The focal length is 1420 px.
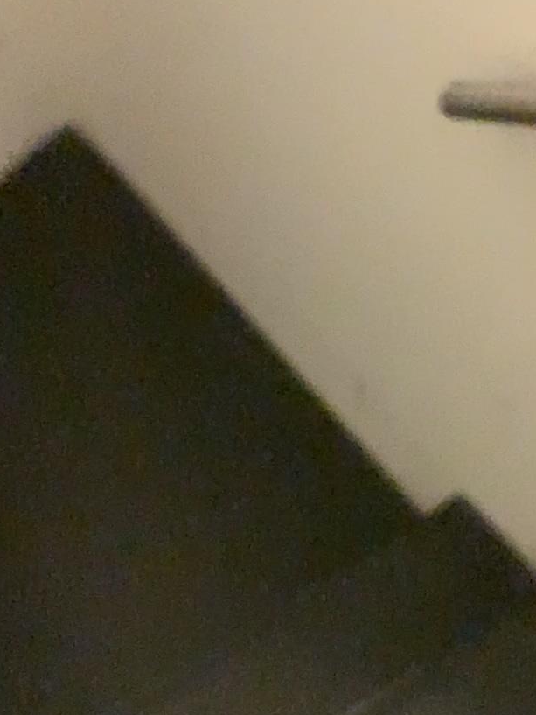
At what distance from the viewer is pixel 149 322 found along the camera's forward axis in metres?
2.81

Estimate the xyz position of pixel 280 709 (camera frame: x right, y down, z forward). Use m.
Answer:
(0.02, 0.51, 2.03)

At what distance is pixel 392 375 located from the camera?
2.33m

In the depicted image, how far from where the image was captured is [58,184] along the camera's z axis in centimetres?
304

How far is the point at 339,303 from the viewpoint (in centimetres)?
238

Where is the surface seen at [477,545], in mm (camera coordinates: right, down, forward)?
(333, 298, 2232)

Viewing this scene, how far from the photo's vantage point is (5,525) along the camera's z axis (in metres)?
2.51

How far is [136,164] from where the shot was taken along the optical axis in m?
2.95

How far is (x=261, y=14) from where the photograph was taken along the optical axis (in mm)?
2129

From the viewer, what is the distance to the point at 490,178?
179 centimetres

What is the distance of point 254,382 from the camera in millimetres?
2709
